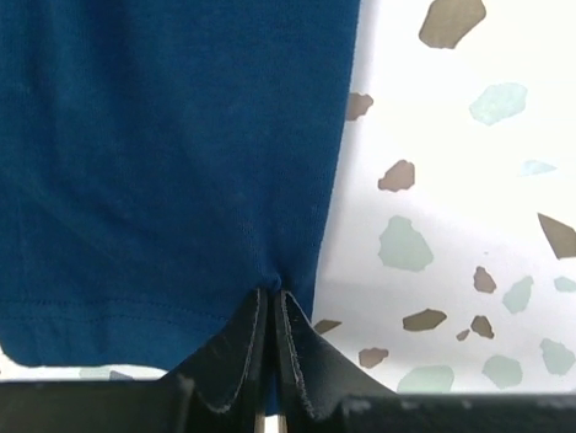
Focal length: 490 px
(1) How far away does point (x=330, y=311) sit from the point where this was shot in mm? Return JSON.
Solution: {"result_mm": 160}
(2) Point (x=326, y=124): more than 70 mm from the lens or not? Return JSON.
Solution: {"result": true}
(3) Quick check: how far is point (x=222, y=229) from point (x=326, y=124) in mm? Return JSON.
Solution: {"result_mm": 41}
(4) Quick check: how far is point (x=181, y=214) from point (x=307, y=210) in mm? Return JSON.
Solution: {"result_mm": 36}
(5) Determine the distance from point (x=330, y=311) to point (x=398, y=364). Use mm. Return JSON.
Solution: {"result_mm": 32}
(6) Which one is closer to the lens, point (x=307, y=210) or point (x=398, y=364), in this image? Return JSON.
Solution: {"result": "point (x=307, y=210)"}
(7) how far away is point (x=222, y=229) from the camera in this shot
Use mm. Return JSON.
Solution: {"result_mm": 138}
